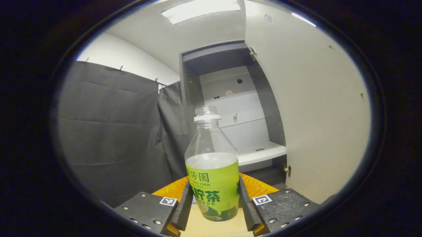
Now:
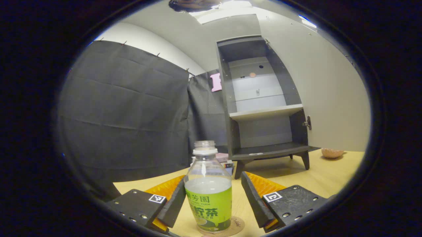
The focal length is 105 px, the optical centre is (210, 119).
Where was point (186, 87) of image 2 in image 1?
[155, 102]
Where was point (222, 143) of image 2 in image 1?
hidden
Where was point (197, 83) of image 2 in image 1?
[168, 97]
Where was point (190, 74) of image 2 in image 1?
[160, 84]
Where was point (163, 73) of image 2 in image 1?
[128, 91]
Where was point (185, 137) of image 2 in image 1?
[163, 161]
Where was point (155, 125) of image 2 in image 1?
[131, 155]
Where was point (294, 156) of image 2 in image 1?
hidden
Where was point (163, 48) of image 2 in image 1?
[127, 57]
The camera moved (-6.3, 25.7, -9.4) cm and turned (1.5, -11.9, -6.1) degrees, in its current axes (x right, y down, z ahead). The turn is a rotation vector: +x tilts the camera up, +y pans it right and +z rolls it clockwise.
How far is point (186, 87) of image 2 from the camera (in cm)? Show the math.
In image 1: (155, 102)
Lens distortion: too large to triangulate
Depth ≈ 146.7 cm
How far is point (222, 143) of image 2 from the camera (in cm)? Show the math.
In image 1: hidden, so can't triangulate
Depth ≈ 104.8 cm
